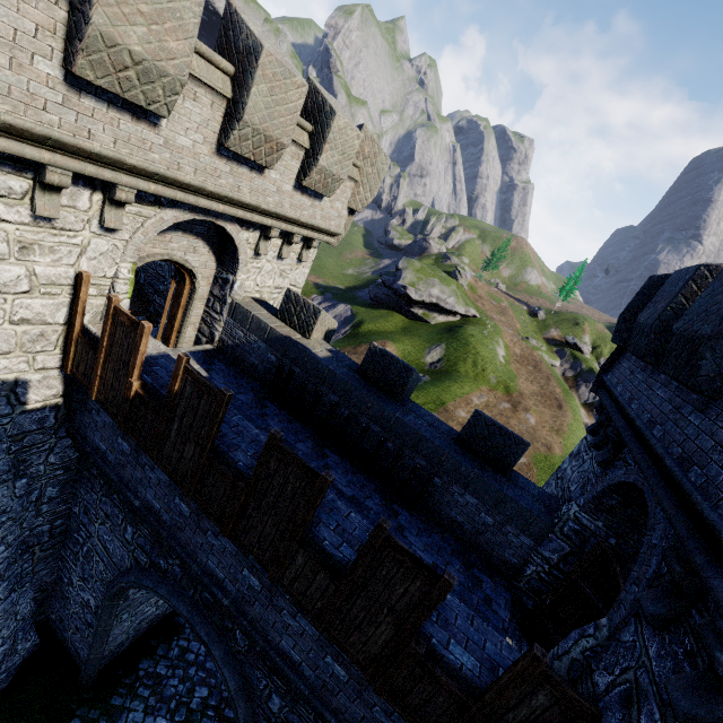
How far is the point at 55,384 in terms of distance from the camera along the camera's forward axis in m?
7.66

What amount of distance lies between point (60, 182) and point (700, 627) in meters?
9.20

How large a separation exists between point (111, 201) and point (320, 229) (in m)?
5.92

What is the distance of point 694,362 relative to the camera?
4.42 m

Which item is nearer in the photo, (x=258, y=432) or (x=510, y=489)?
(x=258, y=432)

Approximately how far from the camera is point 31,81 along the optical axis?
4.68 meters

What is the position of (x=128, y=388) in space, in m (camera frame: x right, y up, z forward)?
(-4.15, -0.47, 6.43)

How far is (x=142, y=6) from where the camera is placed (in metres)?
4.75

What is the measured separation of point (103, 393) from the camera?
22.8 feet

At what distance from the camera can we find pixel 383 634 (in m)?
4.75

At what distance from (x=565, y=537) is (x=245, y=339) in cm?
898

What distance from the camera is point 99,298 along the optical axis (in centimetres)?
742

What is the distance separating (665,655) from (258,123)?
9.55m

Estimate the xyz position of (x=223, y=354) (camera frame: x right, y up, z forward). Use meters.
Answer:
(-4.13, 0.22, 10.78)

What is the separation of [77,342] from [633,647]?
9.70m

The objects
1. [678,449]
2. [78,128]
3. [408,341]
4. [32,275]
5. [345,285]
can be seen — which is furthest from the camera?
[345,285]

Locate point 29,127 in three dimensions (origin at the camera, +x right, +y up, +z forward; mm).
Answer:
(-4446, 3143, 4848)

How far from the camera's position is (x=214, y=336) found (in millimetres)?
10797

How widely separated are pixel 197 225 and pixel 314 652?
9361 mm

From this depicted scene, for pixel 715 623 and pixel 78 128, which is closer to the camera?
pixel 715 623

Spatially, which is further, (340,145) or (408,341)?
(408,341)

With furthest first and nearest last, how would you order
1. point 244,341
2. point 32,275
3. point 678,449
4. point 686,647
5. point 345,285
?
point 345,285 → point 244,341 → point 32,275 → point 678,449 → point 686,647

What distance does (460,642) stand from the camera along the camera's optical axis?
4910 millimetres
